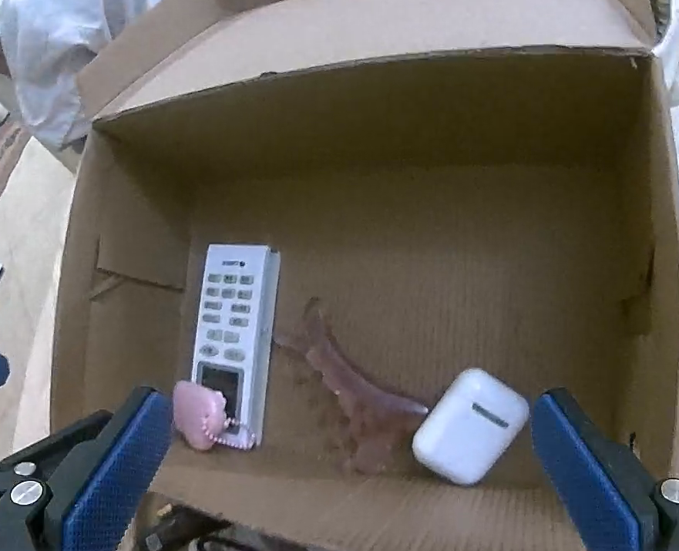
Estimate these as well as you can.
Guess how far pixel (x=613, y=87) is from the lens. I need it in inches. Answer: 6.1 inches.
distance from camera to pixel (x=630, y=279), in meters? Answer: 0.189 meters.
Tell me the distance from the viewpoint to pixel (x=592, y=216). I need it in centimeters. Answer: 22.4 centimeters.
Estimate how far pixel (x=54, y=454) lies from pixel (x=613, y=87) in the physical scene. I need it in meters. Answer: 0.244 meters.
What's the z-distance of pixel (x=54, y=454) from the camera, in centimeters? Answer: 12.9 centimeters.
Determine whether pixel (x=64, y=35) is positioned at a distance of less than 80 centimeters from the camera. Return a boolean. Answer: True
